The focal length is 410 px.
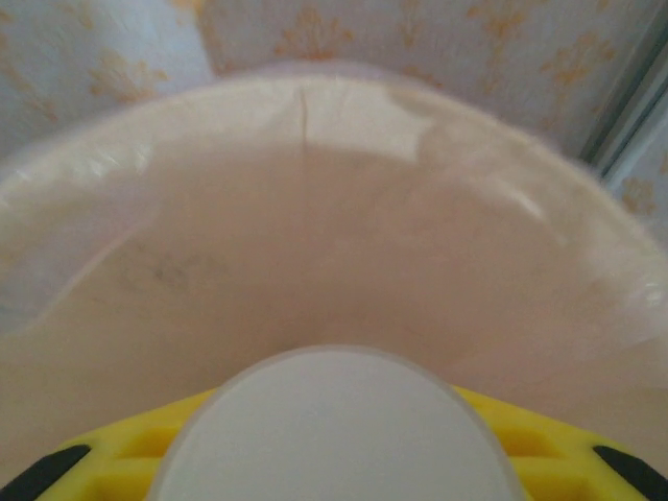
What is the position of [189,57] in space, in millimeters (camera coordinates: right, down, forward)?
(-108, -137, 294)

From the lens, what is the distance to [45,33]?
0.266 m

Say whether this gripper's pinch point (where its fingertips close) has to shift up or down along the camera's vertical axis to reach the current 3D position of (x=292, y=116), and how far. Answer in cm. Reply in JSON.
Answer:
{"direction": "up", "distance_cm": 9.1}

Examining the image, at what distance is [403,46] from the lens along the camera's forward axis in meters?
0.309

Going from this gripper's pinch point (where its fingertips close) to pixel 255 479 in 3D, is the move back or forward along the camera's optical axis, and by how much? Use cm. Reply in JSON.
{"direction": "back", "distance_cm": 4.0}

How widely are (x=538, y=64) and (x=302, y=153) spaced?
261mm

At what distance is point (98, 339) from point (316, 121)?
0.148m

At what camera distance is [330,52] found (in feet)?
1.004

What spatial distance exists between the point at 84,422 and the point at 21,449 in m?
0.027

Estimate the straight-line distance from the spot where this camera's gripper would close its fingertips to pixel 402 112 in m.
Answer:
0.113

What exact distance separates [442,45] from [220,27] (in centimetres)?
16.5

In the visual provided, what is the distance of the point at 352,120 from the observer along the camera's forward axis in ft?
0.566

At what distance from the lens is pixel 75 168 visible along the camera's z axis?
16.0 cm

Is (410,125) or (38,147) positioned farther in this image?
(38,147)

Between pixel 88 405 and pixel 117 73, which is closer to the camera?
pixel 88 405

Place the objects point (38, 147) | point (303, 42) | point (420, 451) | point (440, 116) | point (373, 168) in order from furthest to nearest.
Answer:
point (38, 147), point (303, 42), point (373, 168), point (440, 116), point (420, 451)

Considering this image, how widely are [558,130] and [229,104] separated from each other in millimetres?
367

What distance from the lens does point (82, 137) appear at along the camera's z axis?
15.8 cm

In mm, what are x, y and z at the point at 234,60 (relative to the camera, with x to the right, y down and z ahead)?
(-77, -138, 300)

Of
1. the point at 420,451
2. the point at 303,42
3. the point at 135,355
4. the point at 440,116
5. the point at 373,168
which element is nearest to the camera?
the point at 420,451

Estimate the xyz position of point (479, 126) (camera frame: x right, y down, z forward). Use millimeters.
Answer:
(50, -42, 143)

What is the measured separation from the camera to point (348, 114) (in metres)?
0.171

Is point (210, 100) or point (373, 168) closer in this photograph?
point (210, 100)

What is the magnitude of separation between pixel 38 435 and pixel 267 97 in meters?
0.177

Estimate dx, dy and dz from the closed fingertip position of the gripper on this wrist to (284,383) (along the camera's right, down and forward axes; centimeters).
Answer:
(-0.8, -1.5, -3.3)

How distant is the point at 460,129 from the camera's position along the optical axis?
149 mm

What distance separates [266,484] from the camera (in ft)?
0.173
